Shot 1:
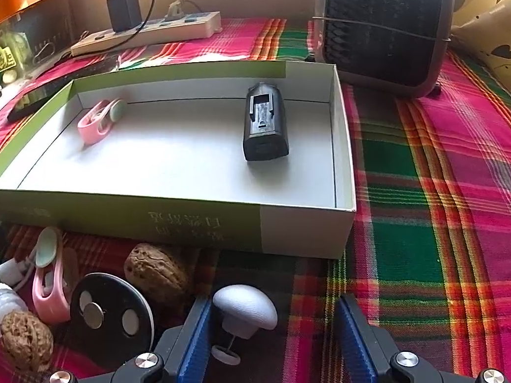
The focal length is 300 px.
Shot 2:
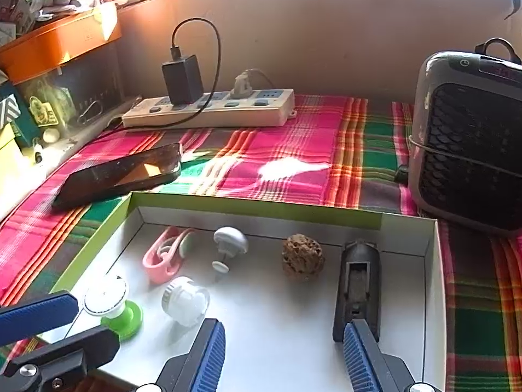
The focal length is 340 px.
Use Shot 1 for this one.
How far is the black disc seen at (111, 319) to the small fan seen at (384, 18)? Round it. It comes to 27 cm.
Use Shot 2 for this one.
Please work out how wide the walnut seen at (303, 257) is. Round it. I'd say 3 cm.
